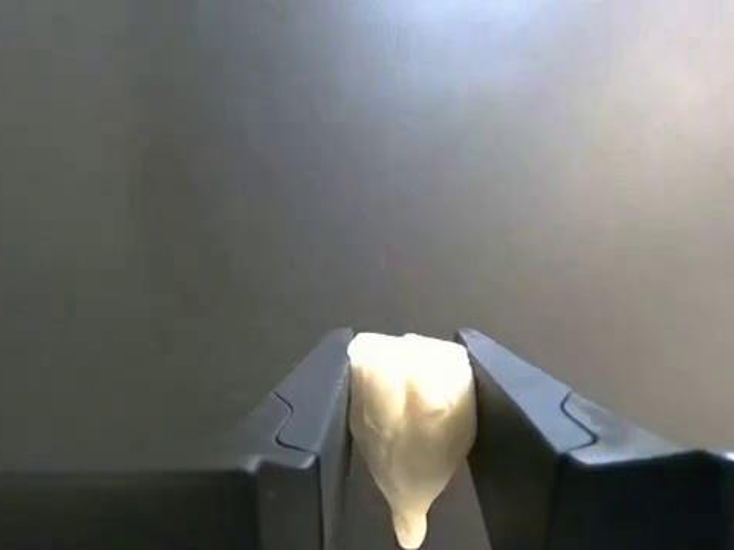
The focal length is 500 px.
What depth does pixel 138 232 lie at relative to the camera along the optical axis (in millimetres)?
146

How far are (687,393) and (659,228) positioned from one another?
6.2cm

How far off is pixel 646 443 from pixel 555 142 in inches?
6.18

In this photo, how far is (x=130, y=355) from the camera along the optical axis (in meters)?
0.129

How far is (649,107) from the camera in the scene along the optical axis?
0.215 m

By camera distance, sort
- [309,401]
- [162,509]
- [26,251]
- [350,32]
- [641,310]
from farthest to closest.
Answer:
[350,32] > [641,310] > [26,251] > [309,401] > [162,509]

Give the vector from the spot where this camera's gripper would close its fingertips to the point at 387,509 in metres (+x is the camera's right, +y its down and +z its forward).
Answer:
(-0.006, 0.039, 0.011)

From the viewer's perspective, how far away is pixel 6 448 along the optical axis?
0.114 meters

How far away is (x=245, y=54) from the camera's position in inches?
7.53

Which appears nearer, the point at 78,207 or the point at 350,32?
the point at 78,207

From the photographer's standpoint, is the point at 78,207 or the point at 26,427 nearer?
the point at 26,427

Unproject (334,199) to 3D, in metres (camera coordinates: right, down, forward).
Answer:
(-0.011, -0.025, 0.164)

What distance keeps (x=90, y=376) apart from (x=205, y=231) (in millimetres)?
51

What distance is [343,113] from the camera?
7.23 inches

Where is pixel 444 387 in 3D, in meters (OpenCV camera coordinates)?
(0.014, 0.020, 0.089)

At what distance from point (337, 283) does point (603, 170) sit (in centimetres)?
11.7

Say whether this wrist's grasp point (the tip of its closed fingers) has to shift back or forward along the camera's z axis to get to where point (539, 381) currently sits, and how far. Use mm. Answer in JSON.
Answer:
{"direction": "back", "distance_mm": 31}

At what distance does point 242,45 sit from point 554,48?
13.9 cm

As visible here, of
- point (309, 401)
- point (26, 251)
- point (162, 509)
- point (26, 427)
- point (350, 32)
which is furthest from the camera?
point (350, 32)

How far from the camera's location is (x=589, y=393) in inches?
5.68

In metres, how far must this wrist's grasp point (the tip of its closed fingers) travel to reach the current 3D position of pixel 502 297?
0.057

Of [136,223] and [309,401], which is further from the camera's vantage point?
[136,223]

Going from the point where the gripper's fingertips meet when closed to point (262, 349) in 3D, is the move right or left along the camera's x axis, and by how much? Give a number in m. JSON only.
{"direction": "left", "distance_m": 0.039}

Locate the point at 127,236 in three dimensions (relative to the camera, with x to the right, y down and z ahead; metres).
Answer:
(-0.070, -0.011, 0.145)

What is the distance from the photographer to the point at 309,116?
180 mm

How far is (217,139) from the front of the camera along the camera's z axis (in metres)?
0.168
